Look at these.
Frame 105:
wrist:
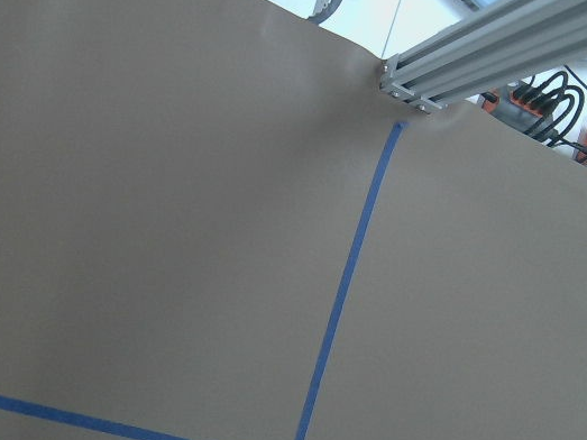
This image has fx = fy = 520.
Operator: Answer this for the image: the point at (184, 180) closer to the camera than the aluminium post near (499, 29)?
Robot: no
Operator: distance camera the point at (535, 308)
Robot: 592 millimetres
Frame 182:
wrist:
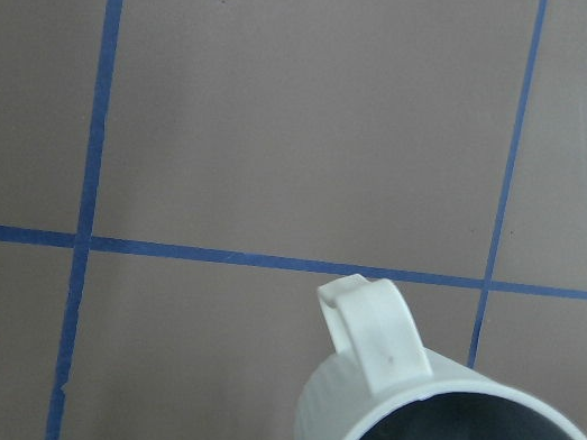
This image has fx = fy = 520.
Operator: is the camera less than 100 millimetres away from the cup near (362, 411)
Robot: no
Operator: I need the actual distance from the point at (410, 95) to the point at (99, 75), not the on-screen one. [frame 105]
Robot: 283 millimetres
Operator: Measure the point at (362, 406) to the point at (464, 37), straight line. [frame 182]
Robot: 412 millimetres
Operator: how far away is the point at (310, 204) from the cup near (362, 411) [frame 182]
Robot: 270 millimetres
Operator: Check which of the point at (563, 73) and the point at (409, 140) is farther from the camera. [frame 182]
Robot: the point at (563, 73)
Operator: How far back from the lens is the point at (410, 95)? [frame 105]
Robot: 505 millimetres
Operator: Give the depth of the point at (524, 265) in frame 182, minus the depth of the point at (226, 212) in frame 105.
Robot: 96 millimetres
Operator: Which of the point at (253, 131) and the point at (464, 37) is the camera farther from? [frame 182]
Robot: the point at (464, 37)
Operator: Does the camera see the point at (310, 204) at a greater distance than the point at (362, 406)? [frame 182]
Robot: yes
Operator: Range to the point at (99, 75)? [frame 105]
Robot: 430 millimetres
